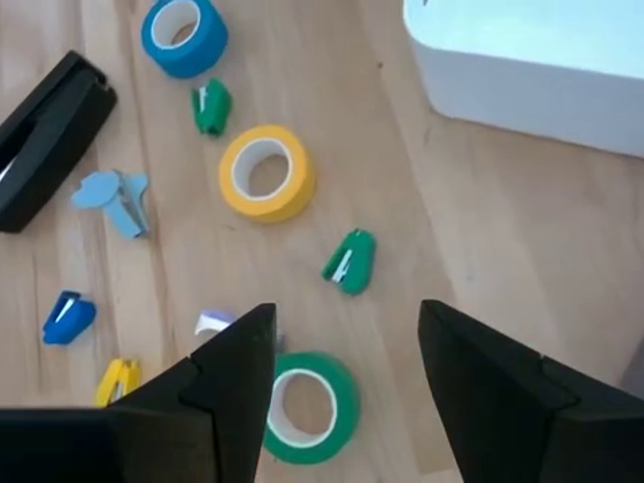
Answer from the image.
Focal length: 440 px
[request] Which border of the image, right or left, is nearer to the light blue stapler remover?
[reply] left
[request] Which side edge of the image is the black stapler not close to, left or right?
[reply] right
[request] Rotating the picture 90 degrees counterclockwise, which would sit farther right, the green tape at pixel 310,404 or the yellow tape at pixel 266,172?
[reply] the green tape
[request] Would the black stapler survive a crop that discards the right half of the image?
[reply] yes
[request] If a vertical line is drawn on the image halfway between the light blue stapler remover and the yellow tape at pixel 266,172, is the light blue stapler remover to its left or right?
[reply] left
